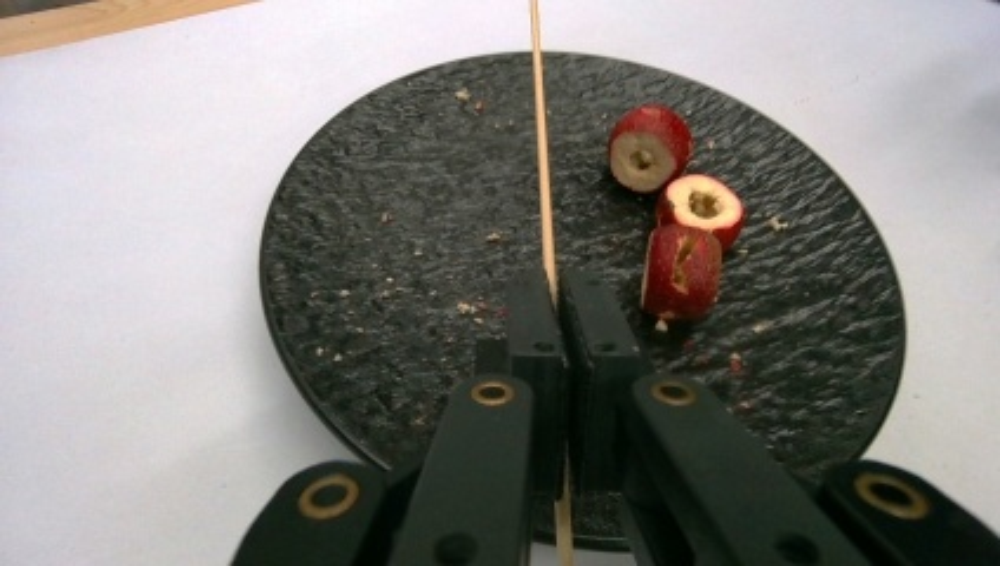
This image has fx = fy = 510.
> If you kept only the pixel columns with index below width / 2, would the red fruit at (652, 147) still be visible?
No.
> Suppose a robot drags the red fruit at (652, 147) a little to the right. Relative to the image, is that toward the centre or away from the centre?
Away from the centre.
